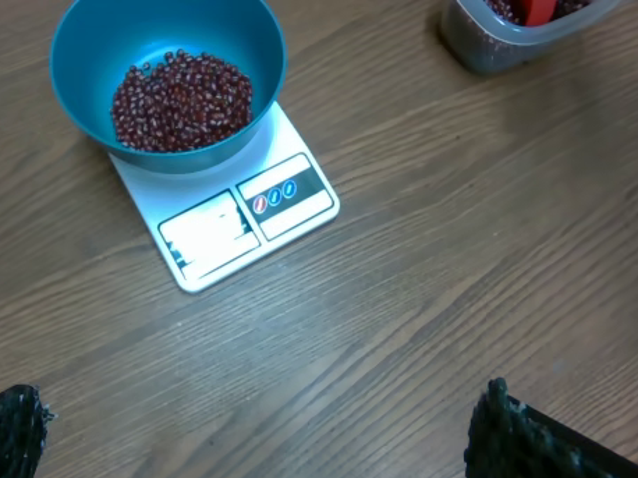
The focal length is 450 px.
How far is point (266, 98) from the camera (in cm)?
35.1
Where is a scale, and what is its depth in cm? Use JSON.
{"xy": [224, 213], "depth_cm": 37.4}
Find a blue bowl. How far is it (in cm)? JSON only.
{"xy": [116, 34], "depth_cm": 36.7}
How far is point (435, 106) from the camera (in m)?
0.440
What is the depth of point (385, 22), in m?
0.469
